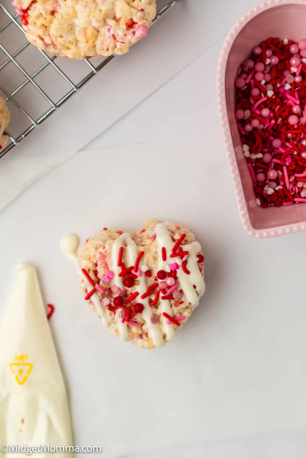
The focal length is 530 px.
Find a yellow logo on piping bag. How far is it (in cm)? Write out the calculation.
Position in the image: (21, 368)
Opposite edges: (20, 384), (21, 354)
Size in pixels = √((21 - 20)² + (384 - 354)²) = 30 px
Actual size ≈ 1.7 cm
Depth = focal length × actual size / size in pixels = 530 × 1.7 / 30 = 30.0 cm
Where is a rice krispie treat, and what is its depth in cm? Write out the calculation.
Position in the image: (140, 279)
Opposite edges: (62, 247), (198, 301)
Size in pixels = √((198 - 62)² + (301 - 247)²) = 146 px
Actual size ≈ 7.8 cm
Depth = focal length × actual size / size in pixels = 530 × 7.8 / 146 = 28.3 cm
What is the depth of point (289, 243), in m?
0.303
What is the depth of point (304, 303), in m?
0.305
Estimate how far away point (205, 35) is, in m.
0.289
